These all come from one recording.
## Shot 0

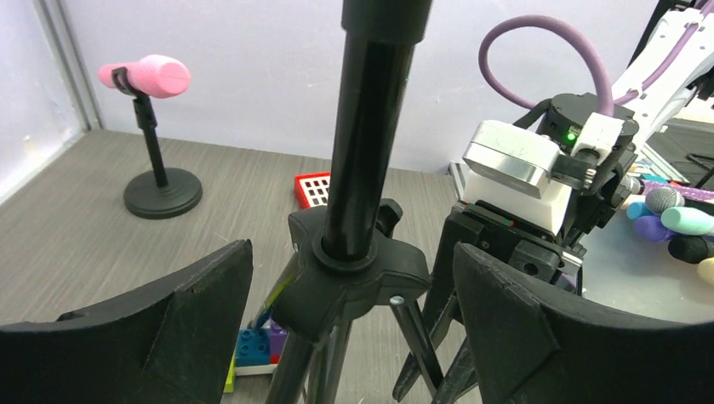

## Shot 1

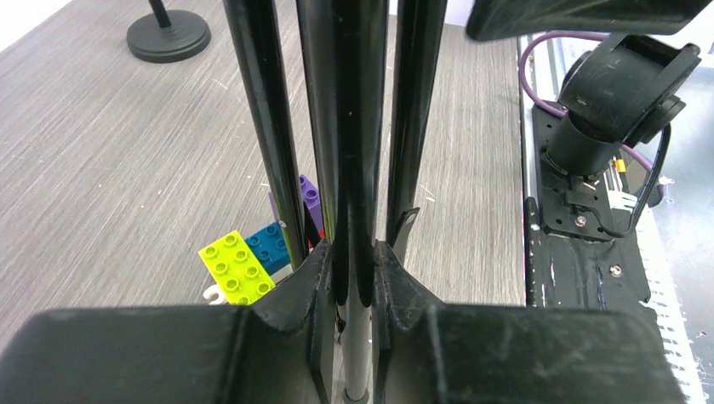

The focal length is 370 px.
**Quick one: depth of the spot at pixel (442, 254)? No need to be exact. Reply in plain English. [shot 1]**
35 cm from the camera.

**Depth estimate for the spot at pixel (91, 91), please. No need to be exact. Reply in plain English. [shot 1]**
Somewhere near 46 cm.

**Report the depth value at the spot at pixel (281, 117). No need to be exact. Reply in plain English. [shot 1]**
Maybe 9 cm.

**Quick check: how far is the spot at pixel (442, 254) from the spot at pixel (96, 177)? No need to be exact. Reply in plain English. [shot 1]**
Around 37 cm, point to point.

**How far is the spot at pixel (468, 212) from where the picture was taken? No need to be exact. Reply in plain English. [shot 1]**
It's 38 cm away.

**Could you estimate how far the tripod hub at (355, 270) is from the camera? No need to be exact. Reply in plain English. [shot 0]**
Roughly 14 cm from the viewpoint.

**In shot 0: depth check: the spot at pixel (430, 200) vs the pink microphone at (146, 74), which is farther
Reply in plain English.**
the spot at pixel (430, 200)

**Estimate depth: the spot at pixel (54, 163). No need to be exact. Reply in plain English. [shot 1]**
Somewhere near 39 cm.

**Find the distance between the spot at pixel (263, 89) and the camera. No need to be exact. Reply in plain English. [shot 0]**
67 cm from the camera.

